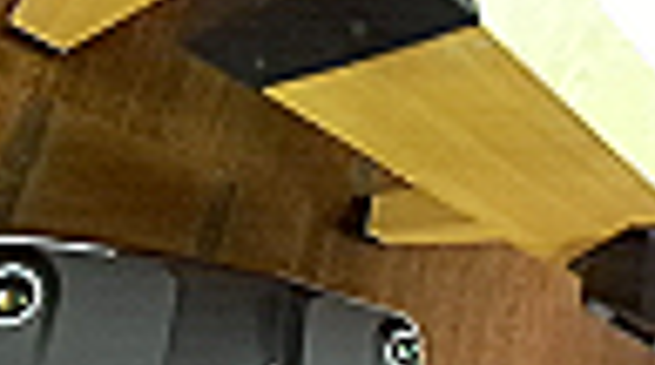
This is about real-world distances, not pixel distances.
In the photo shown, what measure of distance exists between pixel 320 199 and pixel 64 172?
18.46 inches

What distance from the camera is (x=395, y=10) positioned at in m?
0.222

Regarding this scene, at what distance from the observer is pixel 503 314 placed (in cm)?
153.8

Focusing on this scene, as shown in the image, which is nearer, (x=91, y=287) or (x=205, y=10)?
(x=205, y=10)

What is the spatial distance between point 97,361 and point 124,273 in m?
0.089

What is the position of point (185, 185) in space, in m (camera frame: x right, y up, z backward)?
(-0.231, -0.004, -1.019)

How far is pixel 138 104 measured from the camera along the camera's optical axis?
97.8 cm

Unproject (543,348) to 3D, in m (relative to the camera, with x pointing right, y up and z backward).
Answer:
(0.575, -0.438, -1.636)

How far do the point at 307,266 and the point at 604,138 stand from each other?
36.37 inches

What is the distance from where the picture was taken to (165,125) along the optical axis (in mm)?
1003

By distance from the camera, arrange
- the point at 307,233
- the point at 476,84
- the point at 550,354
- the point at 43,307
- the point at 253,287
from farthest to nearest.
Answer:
1. the point at 550,354
2. the point at 307,233
3. the point at 253,287
4. the point at 43,307
5. the point at 476,84

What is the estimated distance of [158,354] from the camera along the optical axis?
2.255 ft

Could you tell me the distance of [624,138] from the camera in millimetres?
286

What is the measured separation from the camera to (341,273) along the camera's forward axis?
3.977 ft

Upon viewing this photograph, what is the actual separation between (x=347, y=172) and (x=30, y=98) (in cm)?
59.4

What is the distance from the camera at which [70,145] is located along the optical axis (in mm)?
911

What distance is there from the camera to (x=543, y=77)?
9.56 inches

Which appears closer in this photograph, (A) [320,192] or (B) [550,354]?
(A) [320,192]

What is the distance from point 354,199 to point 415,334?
0.377 m

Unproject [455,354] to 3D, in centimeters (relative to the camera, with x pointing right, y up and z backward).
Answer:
(29.3, -38.9, -141.1)

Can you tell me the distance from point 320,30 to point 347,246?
100.1cm

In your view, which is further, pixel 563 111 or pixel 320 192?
pixel 320 192

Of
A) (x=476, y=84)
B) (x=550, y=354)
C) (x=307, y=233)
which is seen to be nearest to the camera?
(x=476, y=84)
